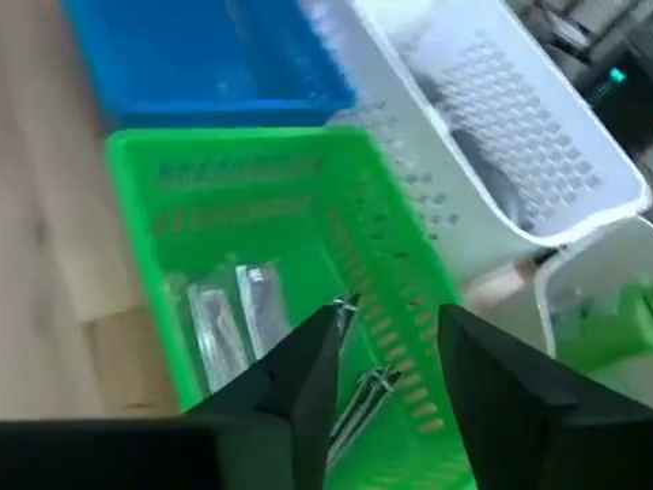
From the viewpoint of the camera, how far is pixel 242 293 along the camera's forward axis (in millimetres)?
186

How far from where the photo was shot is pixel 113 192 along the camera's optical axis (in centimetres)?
20.3

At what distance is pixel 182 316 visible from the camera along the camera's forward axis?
18.2cm

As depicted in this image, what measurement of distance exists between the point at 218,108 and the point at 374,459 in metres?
0.16

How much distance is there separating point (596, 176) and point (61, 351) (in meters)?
0.29

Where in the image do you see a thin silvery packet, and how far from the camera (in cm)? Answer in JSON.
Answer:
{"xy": [365, 404], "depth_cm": 18.7}

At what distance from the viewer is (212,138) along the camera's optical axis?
6.56 inches

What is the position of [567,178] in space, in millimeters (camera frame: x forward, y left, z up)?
(275, -156, 43)

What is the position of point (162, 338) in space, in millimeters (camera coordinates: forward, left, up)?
(125, 45, -26)

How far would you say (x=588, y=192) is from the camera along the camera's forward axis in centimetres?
26.6

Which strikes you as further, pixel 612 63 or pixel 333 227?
pixel 612 63

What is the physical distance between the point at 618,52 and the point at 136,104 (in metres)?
2.94

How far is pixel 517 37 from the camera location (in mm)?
285

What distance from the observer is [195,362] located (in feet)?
0.56

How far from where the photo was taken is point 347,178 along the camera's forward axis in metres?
0.21

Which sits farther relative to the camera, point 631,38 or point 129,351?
point 631,38

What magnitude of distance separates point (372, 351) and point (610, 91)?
2.82m

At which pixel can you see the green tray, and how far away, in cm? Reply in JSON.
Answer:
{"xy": [140, 162], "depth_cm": 15.8}

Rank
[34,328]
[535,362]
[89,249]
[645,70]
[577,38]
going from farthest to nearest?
[577,38], [645,70], [89,249], [34,328], [535,362]
